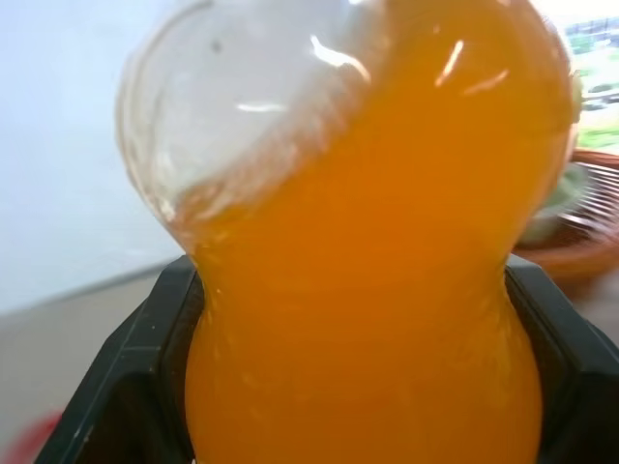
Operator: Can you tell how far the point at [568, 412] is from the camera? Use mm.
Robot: ~60 millimetres
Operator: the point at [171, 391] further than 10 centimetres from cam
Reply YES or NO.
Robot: NO
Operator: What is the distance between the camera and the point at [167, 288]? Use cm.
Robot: ~7 centimetres
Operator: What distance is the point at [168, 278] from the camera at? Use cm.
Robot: ~7 centimetres
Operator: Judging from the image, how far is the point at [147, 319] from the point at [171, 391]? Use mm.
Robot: ~13 millimetres
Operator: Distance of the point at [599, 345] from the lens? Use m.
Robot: ~0.06 metres
